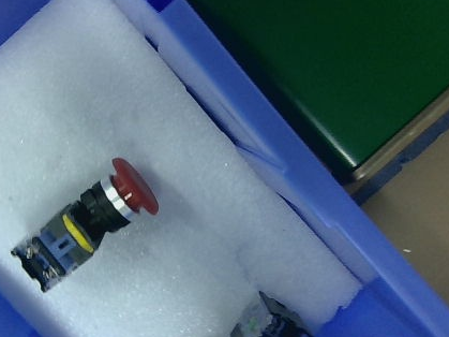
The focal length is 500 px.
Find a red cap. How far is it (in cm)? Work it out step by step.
Pixel: (131, 185)
Edges: (112, 162), (152, 214)
Span in the image = √((152 - 112)² + (214 - 162)²) = 66 px
True span ≈ 3.6 cm
Depth = focal length × true span / span in the image = 500 × 3.6 / 66 = 27.3 cm
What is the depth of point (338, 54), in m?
0.236
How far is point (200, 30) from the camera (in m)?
0.184
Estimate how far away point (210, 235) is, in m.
0.287
